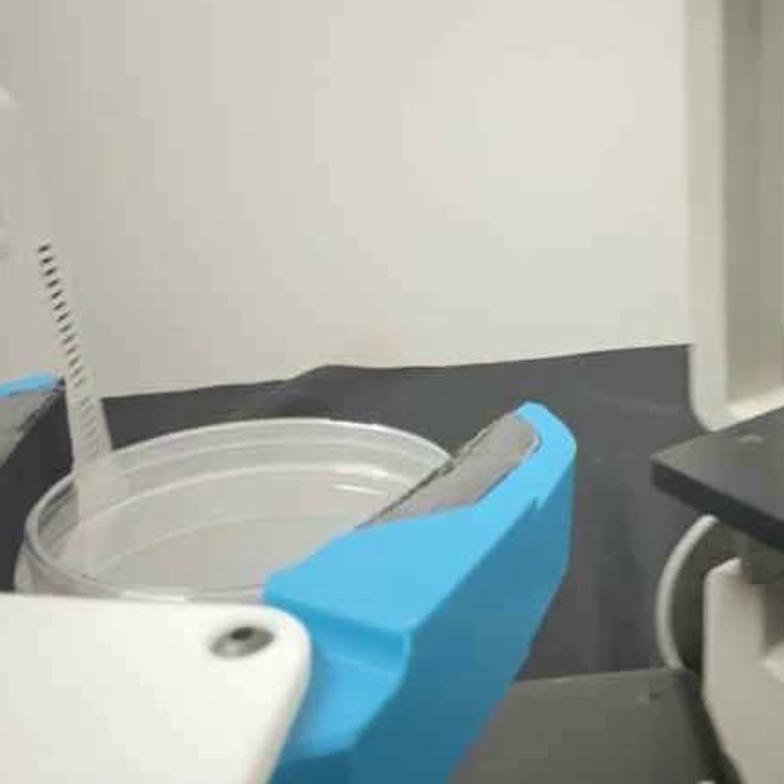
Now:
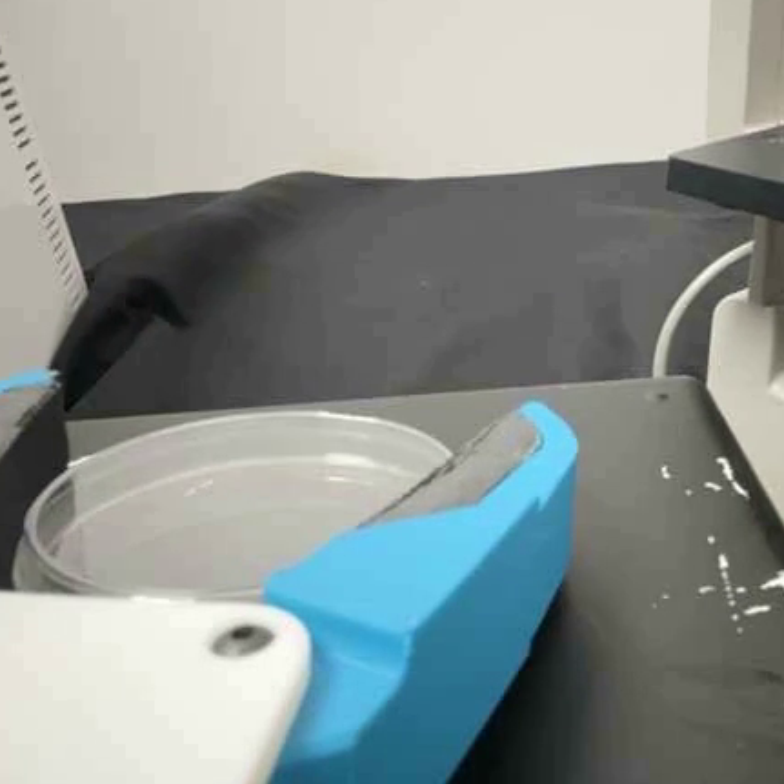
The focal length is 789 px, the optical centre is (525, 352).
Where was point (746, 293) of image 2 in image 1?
[737, 565]
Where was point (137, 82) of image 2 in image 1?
[182, 288]
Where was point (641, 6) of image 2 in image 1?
[643, 212]
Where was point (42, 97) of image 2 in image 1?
[95, 302]
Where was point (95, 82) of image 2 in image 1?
[144, 289]
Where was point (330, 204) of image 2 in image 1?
[356, 400]
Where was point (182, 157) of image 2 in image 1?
[220, 351]
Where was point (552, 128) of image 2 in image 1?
[564, 317]
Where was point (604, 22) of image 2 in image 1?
[610, 226]
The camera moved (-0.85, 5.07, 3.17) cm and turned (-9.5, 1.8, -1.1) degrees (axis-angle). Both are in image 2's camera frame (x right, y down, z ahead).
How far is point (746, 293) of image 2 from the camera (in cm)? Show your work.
Match in image 1: (737, 565)
Lens distortion: small
Corrected for the turn = (737, 565) rotated by (9.5, -1.8, 1.1) degrees = (702, 432)
Parallax in y = 432 - 293 = 139 px
Pixels from centre = 432 - 352 = 80 px
Depth = (focal length * move down - pixels from centre * move ahead) / parallax = (789 * 5.07 - 80 * 3.17) / 139 = (4000.23 - 253.6) / 139 = 3746.63 / 139 = 27.0 cm
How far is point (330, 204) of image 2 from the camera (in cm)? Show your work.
Match in image 1: (356, 400)
Lens distortion: small
Corrected for the turn = (356, 400) rotated by (9.5, -1.8, 1.1) degrees = (329, 265)
Parallax in y = 265 - 204 = 61 px
Pixels from centre = 265 - 352 = -87 px
Depth = (focal length * move down - pixels from centre * move ahead) / parallax = (789 * 5.07 - (-87) * 3.17) / 61 = (4000.23 - (-275.79)) / 61 = 4276.02 / 61 = 70.1 cm
